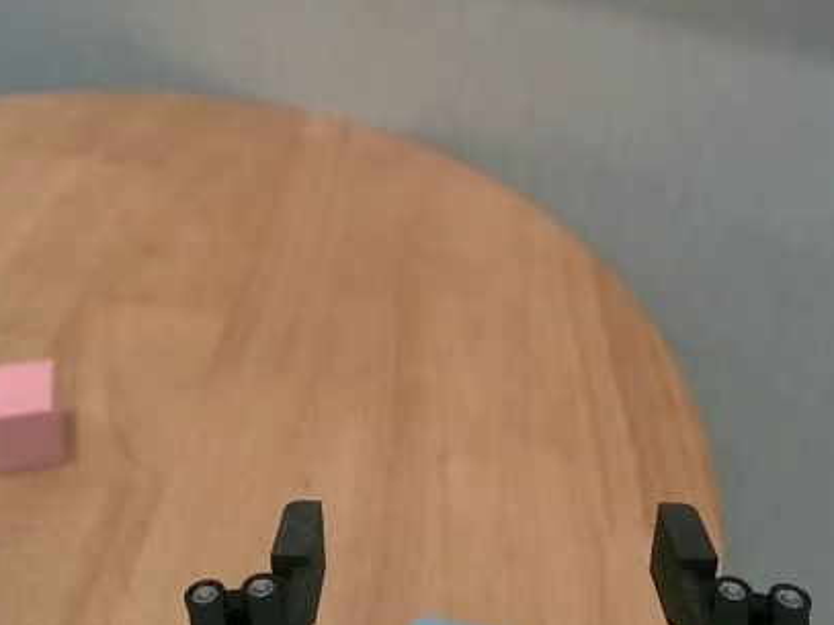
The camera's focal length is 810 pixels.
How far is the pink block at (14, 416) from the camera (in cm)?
32.2
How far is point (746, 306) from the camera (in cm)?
59.0
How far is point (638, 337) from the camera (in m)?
0.433
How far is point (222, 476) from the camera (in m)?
0.331
